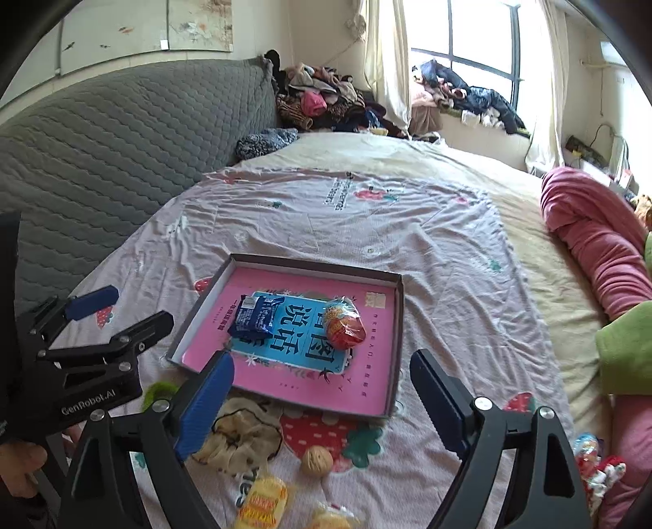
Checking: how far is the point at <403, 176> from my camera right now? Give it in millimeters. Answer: 748mm
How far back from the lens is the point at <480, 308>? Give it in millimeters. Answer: 352mm
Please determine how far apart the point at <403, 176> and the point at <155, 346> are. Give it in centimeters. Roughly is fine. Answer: 82cm
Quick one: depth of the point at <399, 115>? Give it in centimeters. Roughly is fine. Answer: 174cm
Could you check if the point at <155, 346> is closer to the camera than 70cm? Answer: Yes
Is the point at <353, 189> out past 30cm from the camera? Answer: Yes
